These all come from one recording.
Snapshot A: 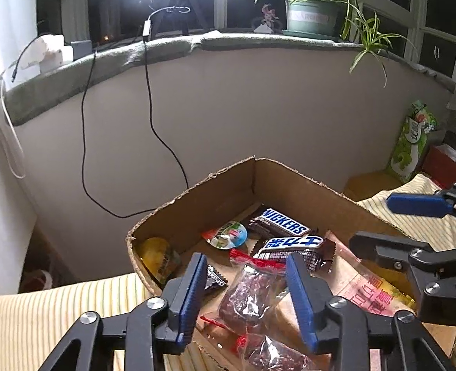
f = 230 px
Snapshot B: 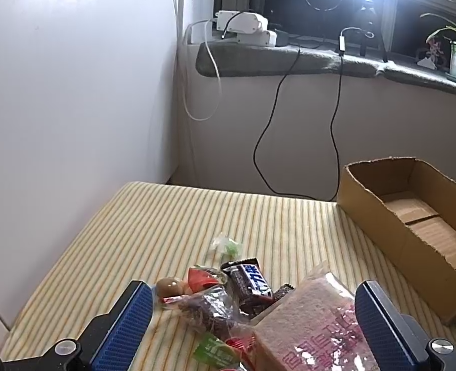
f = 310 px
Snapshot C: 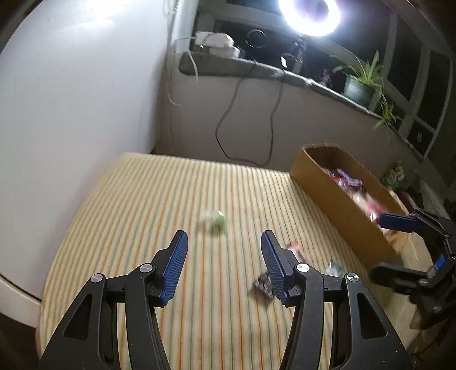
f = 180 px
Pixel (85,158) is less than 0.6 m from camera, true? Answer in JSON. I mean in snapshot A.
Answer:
{"value": true}
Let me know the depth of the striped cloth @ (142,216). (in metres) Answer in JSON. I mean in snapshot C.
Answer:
{"value_m": 0.203}
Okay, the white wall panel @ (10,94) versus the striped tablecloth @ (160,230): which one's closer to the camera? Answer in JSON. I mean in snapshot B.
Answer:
{"value": "white wall panel"}
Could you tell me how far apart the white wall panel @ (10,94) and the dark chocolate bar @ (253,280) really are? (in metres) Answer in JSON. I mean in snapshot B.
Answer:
{"value_m": 0.307}
